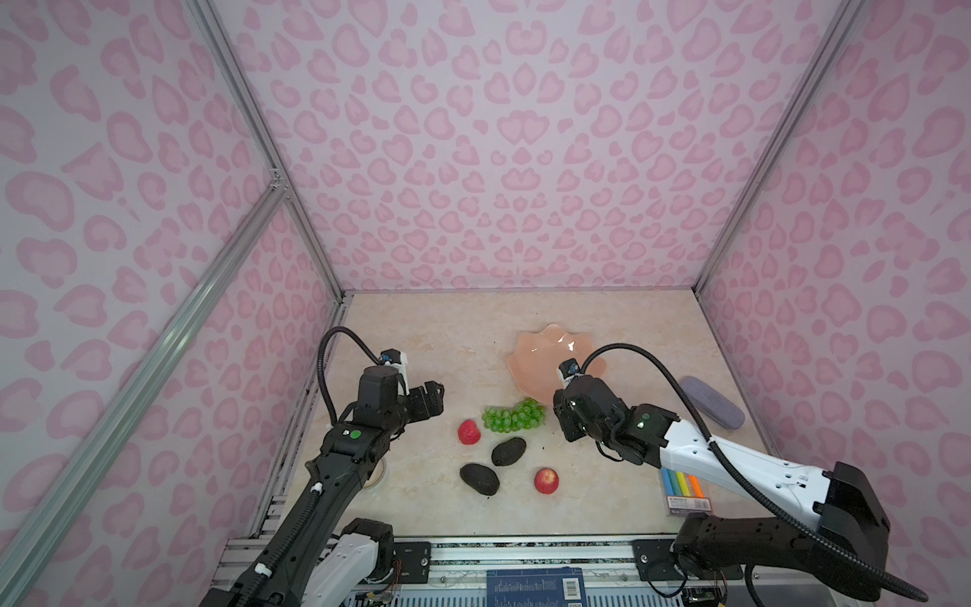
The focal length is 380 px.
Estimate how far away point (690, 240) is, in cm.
112.9
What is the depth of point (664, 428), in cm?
56.1
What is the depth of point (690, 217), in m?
1.068
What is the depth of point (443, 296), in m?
1.229
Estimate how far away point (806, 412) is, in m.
0.863
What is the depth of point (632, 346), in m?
0.652
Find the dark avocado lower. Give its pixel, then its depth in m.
(483, 480), 0.807 m
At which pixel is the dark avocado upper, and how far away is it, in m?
(506, 452), 0.849 m
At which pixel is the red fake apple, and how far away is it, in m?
(546, 480), 0.812 m
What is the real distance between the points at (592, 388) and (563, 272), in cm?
67.9
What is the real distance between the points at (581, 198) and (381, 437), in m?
0.793
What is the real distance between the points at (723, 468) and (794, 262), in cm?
66.7
